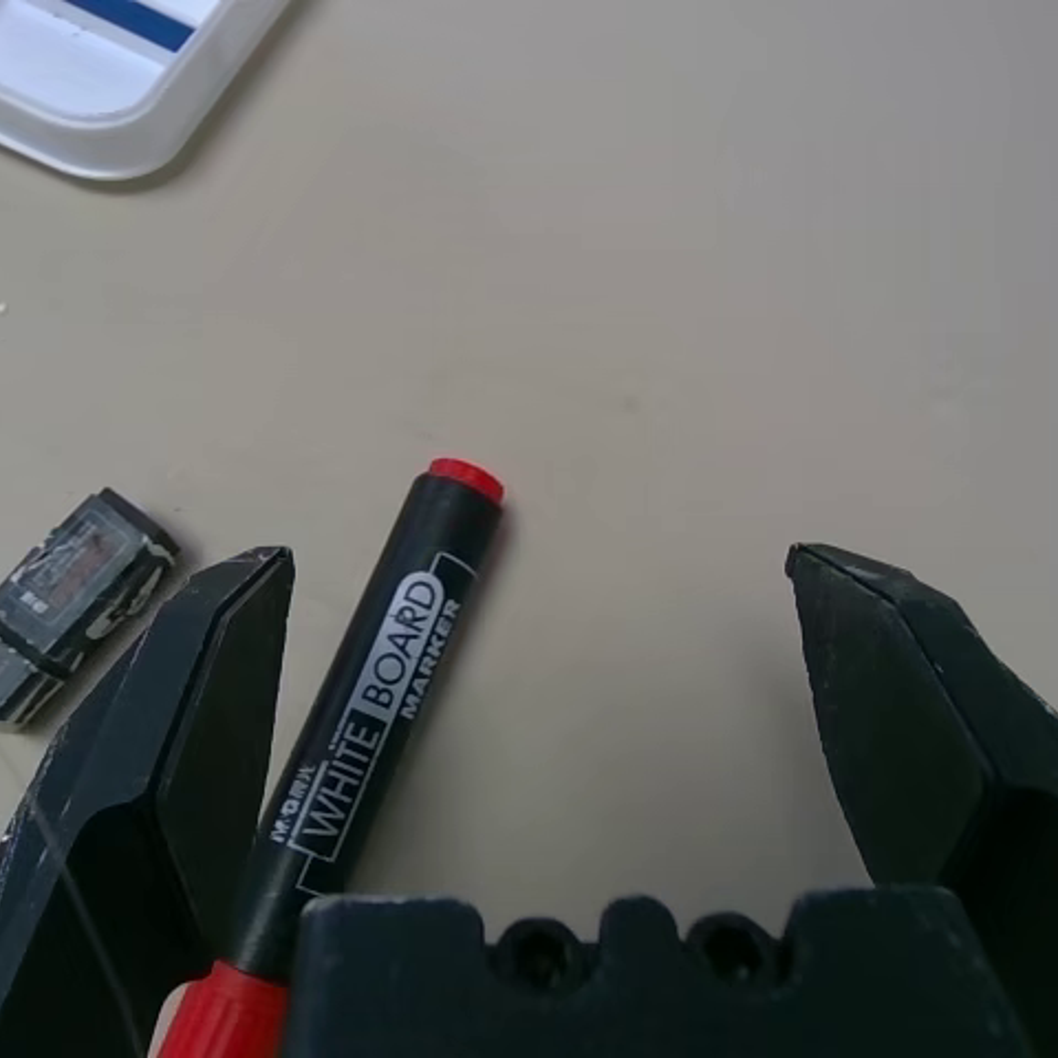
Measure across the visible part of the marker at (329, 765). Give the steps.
Actual size ≈ 1.6 cm
Endpoints: (294, 750), (383, 789)
Size in the image = √((383 - 294)² + (789 - 750)²) = 97 px
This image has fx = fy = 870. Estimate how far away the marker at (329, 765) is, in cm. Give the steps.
Depth = focal length · actual size / size in the image = 870 · 1.6 / 97 = 14.4 cm
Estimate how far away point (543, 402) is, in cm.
18.0
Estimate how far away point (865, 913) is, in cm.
6.0
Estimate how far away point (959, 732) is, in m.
0.08
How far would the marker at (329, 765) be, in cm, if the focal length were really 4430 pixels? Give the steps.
Depth = focal length · actual size / size in the image = 4430 · 1.6 / 97 = 73.1 cm
